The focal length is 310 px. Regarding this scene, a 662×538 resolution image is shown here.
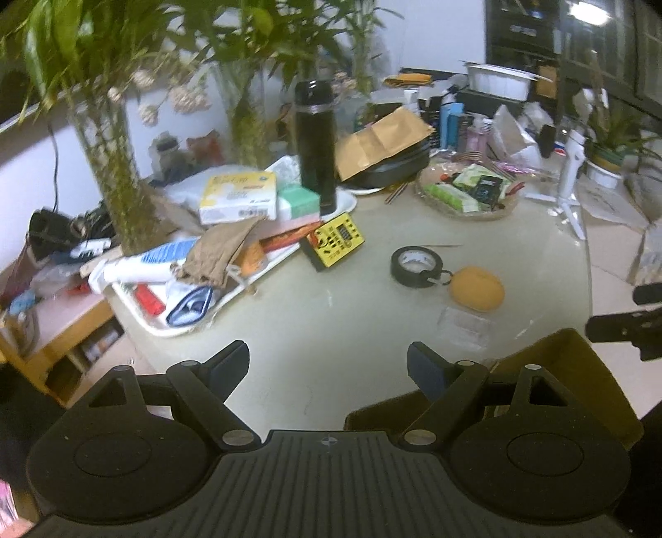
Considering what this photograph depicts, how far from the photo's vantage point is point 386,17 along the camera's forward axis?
112.1 cm

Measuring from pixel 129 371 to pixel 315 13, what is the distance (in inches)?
27.59

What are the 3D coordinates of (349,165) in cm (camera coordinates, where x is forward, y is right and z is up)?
(55.0, 4.1, 20.6)

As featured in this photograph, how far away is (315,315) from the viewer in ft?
1.22

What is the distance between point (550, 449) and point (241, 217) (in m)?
0.42

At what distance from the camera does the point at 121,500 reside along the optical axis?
0.113 feet

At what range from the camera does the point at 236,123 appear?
493 mm

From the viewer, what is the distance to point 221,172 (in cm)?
50.0

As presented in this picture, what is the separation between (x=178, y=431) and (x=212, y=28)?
55.9 centimetres

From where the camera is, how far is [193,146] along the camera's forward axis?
787mm

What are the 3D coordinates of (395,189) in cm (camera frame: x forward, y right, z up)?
(62.7, 14.4, 18.4)

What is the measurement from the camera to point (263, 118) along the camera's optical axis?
20.27 inches

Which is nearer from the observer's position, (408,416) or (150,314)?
(408,416)

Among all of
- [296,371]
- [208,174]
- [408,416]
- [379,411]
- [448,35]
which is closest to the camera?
[379,411]

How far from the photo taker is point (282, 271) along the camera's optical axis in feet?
1.44

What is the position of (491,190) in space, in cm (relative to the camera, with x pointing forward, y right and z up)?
(51.8, 31.5, 16.6)

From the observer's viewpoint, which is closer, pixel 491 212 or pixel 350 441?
pixel 350 441

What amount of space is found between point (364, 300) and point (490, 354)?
169mm

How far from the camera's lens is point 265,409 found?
27.8 centimetres

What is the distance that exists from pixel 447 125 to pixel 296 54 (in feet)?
1.67

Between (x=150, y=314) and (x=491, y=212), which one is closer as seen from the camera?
(x=150, y=314)

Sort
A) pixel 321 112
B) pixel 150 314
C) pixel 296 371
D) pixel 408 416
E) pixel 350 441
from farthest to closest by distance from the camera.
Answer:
pixel 321 112, pixel 150 314, pixel 296 371, pixel 408 416, pixel 350 441

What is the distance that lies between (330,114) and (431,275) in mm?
297
